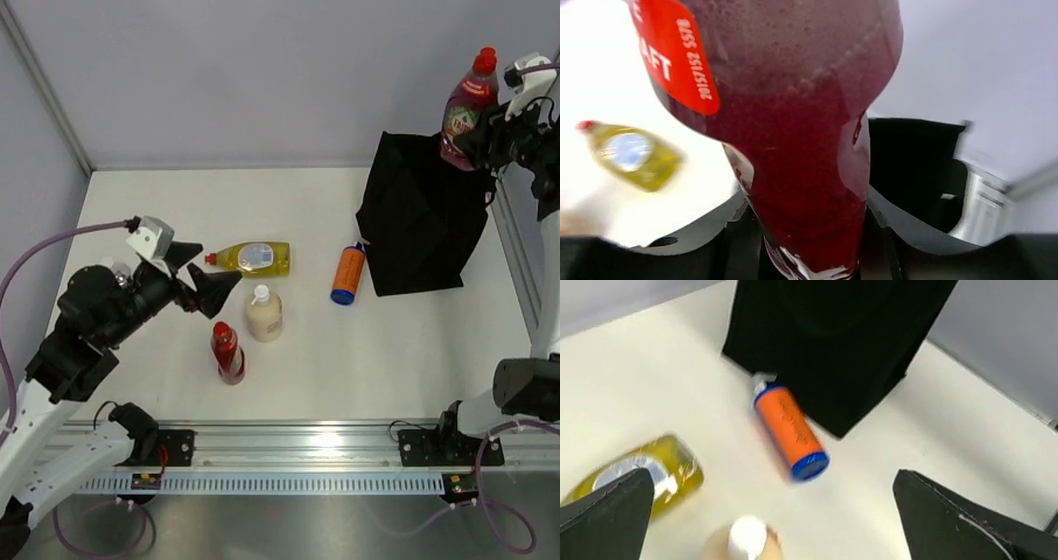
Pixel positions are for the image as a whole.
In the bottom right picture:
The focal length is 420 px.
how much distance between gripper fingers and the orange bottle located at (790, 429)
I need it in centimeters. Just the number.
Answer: 40.9
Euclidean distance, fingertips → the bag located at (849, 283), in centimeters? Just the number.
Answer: 40.2
